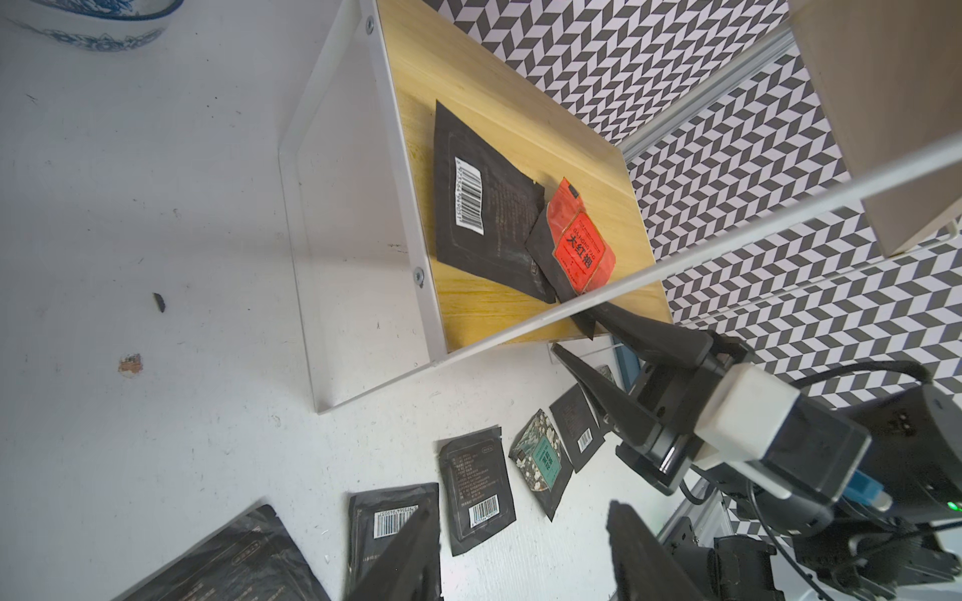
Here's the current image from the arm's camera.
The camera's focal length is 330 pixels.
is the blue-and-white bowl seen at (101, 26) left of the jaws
yep
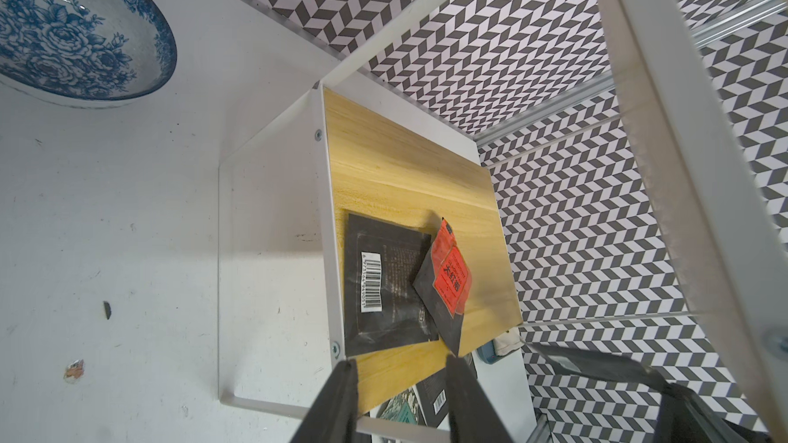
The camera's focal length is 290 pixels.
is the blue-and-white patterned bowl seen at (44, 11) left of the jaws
yep
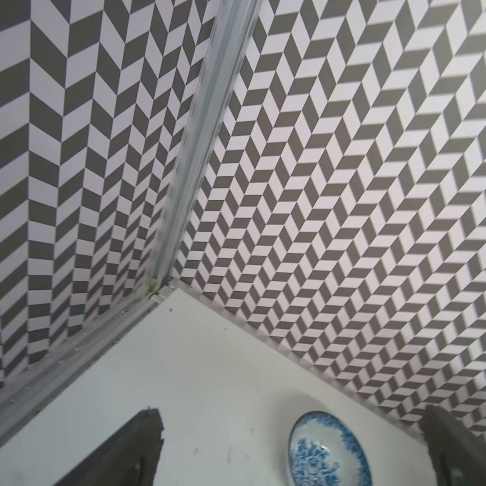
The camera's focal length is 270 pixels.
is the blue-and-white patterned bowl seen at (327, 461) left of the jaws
nope
